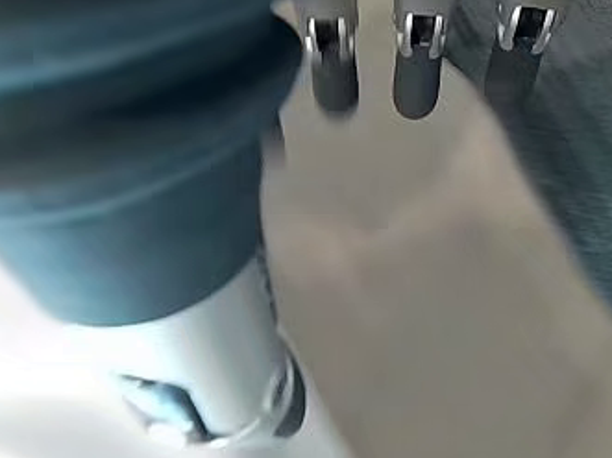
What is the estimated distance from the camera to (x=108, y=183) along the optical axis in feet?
0.19

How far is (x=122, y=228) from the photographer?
0.06 meters

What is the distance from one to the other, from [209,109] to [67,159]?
0.01 m

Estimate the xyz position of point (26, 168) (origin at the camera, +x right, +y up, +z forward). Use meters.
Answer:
(-0.026, 0.006, 0.056)

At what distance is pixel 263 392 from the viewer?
109 mm

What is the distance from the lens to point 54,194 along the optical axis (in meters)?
0.06

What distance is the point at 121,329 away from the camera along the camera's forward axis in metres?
0.09

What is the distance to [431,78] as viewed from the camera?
0.537 feet

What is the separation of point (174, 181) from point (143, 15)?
0.02 meters

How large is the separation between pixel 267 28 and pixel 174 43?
11mm

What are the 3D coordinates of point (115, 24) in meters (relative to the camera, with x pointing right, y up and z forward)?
(-0.016, 0.018, 0.050)

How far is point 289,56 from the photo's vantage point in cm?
6.2

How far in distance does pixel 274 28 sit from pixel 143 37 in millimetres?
15

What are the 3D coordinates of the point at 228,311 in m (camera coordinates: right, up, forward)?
(-0.012, -0.013, 0.093)

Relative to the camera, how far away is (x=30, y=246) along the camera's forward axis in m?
0.07

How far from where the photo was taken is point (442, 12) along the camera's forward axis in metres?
0.14
